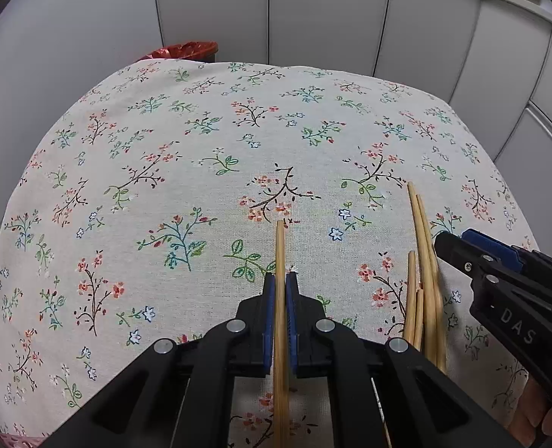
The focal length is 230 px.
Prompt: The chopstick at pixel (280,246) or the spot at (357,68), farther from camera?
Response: For the chopstick at pixel (280,246) versus the spot at (357,68), the deeper object is the spot at (357,68).

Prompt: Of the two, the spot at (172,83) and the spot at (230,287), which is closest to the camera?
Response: The nearer to the camera, of the spot at (172,83) and the spot at (230,287), is the spot at (230,287).

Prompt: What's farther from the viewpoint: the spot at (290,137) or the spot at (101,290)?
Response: Ranking the spot at (290,137) and the spot at (101,290) by depth, the farther comes out as the spot at (290,137).

